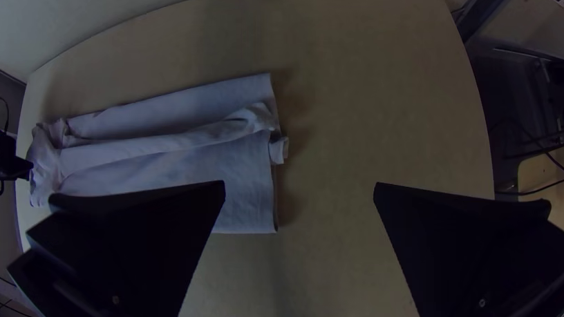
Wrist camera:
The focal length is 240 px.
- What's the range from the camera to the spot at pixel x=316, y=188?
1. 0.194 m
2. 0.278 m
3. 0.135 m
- 2. 0.278 m
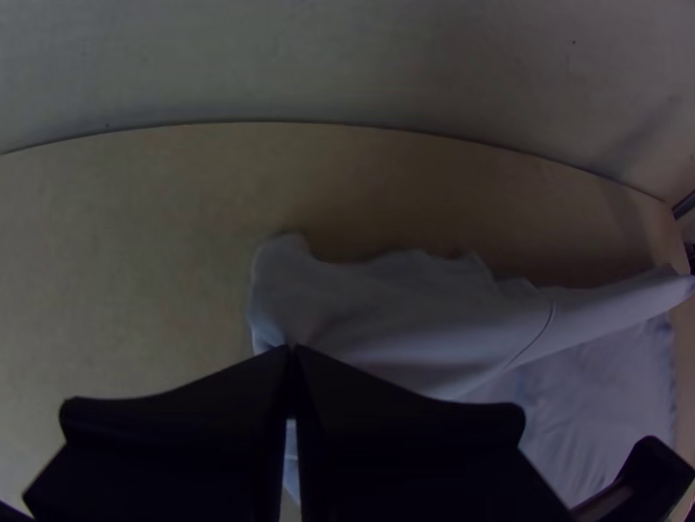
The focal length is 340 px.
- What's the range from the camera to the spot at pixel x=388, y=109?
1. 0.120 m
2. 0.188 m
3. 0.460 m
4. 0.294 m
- 4. 0.294 m
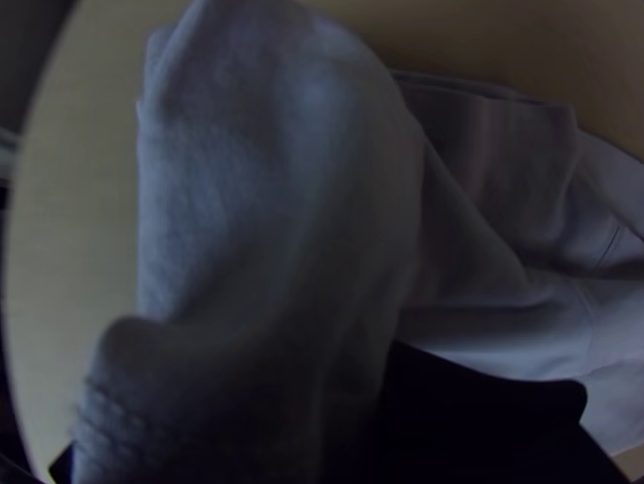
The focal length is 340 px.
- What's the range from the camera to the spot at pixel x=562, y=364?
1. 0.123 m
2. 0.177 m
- 1. 0.123 m
